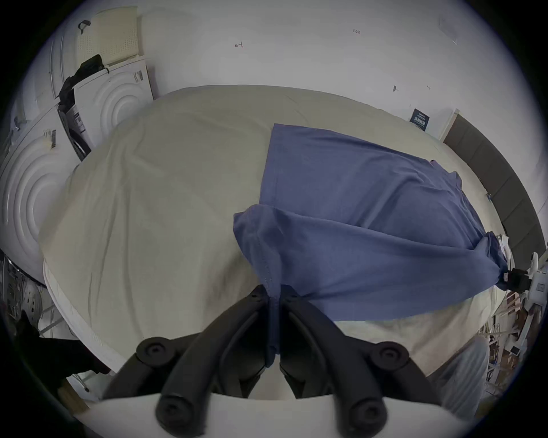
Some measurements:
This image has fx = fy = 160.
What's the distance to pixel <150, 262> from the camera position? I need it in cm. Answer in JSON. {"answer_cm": 14.7}
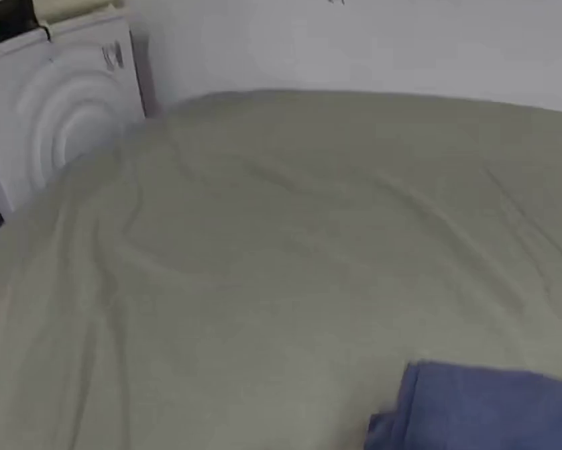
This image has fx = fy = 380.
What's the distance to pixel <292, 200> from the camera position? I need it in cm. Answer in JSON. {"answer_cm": 41.5}
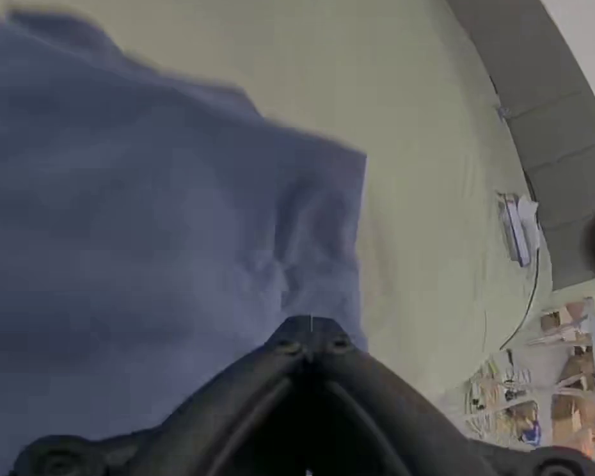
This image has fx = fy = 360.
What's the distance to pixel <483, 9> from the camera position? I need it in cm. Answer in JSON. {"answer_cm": 88.0}
